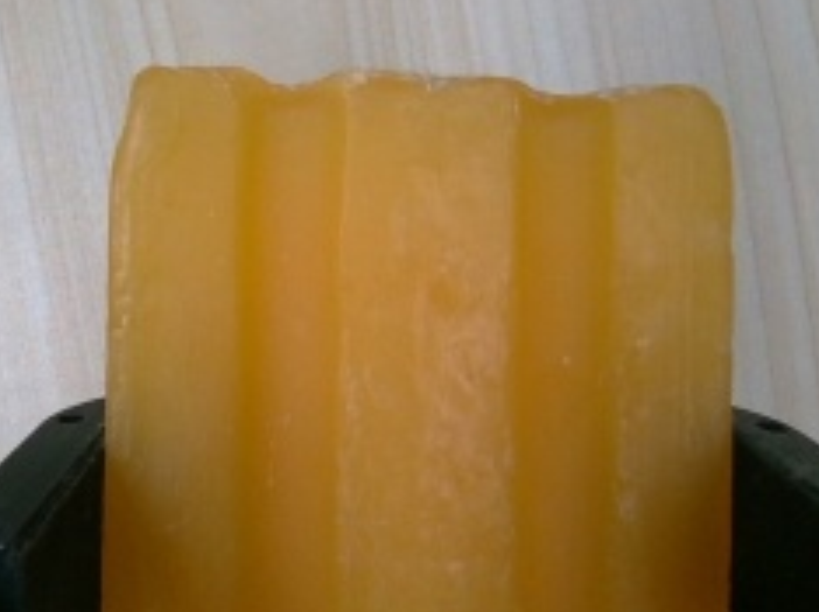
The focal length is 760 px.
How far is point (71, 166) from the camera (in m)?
0.169
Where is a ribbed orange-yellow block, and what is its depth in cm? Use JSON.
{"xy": [418, 375], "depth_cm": 7.7}
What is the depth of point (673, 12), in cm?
17.2
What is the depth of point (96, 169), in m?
0.170
